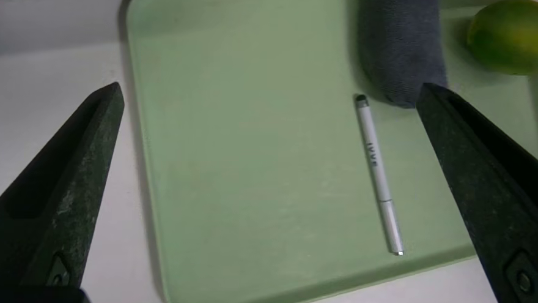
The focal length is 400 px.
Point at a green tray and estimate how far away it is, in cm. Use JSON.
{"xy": [248, 75], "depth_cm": 32.8}
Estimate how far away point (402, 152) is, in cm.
34.8
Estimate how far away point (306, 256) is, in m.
0.32
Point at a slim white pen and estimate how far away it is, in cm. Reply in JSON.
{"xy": [362, 104], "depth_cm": 33.9}
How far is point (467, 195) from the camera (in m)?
0.10
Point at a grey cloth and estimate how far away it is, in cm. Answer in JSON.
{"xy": [400, 49], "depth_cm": 31.1}
